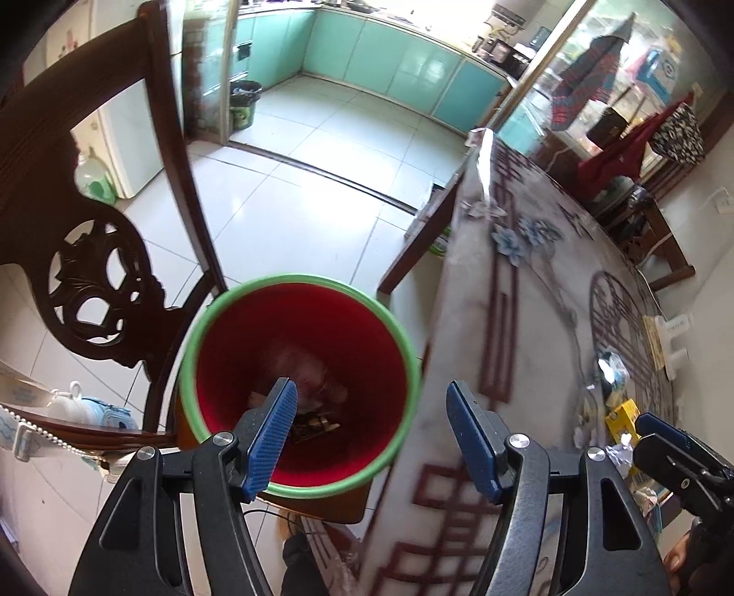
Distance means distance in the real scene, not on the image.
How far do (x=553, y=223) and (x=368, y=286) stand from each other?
80.4 centimetres

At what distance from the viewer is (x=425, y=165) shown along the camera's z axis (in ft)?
5.54

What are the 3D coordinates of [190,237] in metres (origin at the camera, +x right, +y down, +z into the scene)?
(-0.290, -0.117, 0.387)

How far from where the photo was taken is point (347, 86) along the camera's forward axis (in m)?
1.99

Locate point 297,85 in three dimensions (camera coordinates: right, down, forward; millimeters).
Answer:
(-604, -1916, 1799)

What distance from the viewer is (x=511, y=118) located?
2.733 feet

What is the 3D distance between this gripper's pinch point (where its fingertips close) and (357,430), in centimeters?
32.4

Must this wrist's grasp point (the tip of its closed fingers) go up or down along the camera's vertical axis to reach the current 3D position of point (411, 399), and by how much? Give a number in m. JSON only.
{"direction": "down", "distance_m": 0.057}

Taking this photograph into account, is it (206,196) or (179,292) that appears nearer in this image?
(179,292)

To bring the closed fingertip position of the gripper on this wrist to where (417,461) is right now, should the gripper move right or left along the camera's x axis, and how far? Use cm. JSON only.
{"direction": "right", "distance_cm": 4.1}

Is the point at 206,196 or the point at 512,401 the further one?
the point at 206,196

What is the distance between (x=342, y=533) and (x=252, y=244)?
104.9 cm

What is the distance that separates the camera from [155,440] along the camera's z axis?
0.33 m

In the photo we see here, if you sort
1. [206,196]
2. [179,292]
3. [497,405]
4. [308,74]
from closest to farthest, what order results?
[497,405], [179,292], [206,196], [308,74]

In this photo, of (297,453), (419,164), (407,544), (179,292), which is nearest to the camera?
(407,544)

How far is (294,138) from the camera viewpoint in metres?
1.44

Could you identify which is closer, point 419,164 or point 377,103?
point 419,164

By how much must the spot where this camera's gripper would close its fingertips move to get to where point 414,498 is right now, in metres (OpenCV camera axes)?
(0.038, 0.117, 0.058)

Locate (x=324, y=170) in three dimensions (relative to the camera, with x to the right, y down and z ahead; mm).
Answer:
(-231, -742, 1377)

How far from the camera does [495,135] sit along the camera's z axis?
52.4 cm

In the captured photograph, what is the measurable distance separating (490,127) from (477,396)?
111.3 centimetres

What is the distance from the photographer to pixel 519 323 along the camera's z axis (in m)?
0.29

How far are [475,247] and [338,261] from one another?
0.88m

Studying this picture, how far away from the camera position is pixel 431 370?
0.26 meters

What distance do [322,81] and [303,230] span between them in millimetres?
1888

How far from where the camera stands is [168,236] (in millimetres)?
964

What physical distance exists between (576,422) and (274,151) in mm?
1682
